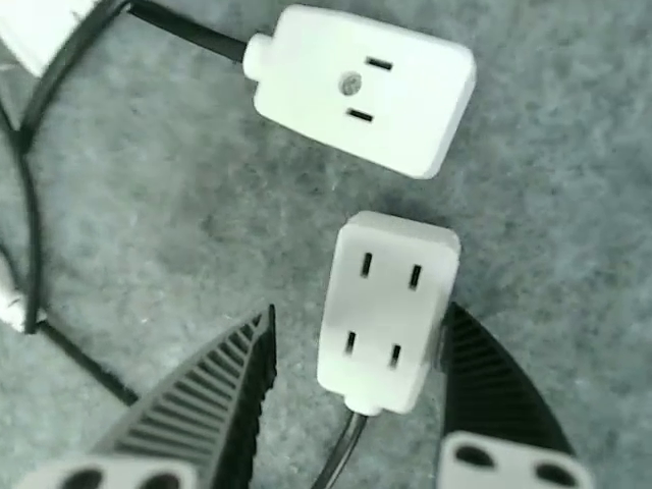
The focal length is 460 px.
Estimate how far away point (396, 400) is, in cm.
11.9
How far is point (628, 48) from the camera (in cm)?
11.2
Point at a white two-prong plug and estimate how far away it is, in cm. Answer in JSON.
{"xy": [394, 264], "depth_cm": 11.0}
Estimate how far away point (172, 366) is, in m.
0.15
